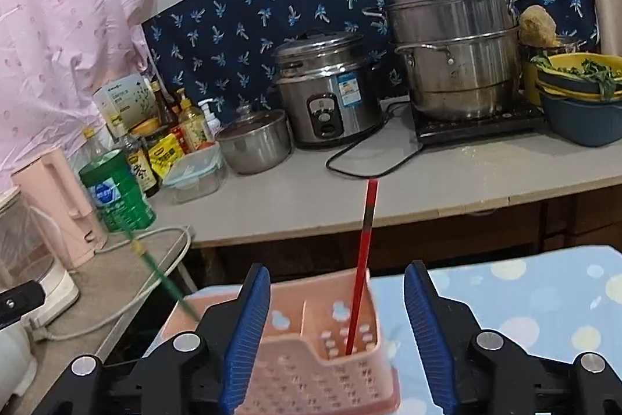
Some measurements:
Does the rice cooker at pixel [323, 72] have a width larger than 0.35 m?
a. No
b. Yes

a. No

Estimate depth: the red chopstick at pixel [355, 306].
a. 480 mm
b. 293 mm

b. 293 mm

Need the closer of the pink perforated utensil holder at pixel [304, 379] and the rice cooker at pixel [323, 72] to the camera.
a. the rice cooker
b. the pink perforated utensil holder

b. the pink perforated utensil holder

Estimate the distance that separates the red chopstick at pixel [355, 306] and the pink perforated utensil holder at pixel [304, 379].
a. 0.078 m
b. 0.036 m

a. 0.078 m

